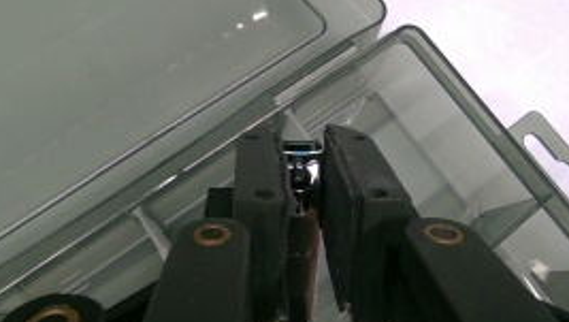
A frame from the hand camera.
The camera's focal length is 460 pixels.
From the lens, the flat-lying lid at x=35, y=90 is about 17 cm away.
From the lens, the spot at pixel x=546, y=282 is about 16 cm away.
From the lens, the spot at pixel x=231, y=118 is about 13 cm away.
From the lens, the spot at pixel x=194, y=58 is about 17 cm away.
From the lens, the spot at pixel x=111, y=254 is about 15 cm away.
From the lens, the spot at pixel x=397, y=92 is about 17 cm away.
